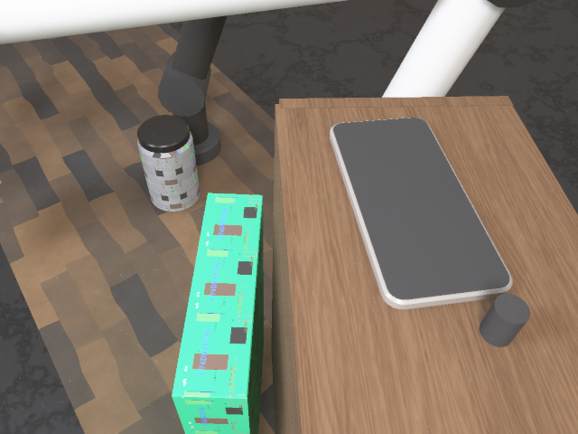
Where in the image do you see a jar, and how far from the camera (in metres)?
(169, 162), 0.768 metres

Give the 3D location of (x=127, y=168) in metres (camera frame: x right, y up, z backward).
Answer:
(-0.297, 0.089, -0.924)

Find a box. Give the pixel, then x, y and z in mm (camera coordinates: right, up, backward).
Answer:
[224,322], at (-51, -83, -394)

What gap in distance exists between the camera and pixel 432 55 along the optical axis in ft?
1.741

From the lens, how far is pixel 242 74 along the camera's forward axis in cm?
234.2

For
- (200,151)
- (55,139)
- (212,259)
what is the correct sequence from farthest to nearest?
(55,139)
(200,151)
(212,259)

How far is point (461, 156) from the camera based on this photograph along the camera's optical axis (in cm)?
35.8

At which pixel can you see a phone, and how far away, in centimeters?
(415, 216), 30.7 centimeters

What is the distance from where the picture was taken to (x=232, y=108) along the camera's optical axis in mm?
1053

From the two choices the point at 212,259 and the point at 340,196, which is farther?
the point at 212,259

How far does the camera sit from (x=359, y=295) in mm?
278

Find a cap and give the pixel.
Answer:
(504,320)

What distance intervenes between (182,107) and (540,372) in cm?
71.2

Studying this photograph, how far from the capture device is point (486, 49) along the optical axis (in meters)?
2.568

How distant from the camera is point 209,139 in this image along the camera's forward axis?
3.057 feet

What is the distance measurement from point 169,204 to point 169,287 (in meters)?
0.150

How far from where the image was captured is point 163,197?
82.6cm

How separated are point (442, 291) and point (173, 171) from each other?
0.586 metres

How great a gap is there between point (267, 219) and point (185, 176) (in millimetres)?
154

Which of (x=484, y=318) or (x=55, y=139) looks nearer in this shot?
(x=484, y=318)

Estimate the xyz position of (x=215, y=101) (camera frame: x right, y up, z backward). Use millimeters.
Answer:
(-157, 245, -1067)
